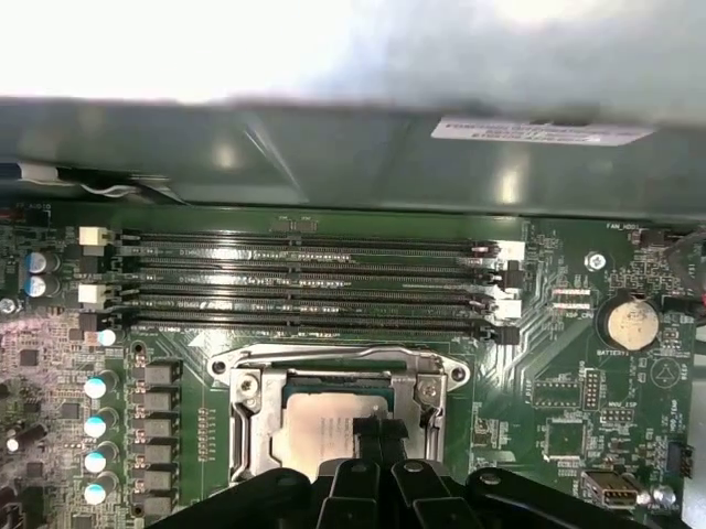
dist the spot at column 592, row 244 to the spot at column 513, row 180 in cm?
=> Approx. 9.2 cm.
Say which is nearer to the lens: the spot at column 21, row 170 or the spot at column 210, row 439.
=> The spot at column 21, row 170.
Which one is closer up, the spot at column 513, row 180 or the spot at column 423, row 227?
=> The spot at column 513, row 180.
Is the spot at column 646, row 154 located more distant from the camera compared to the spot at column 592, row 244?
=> No.
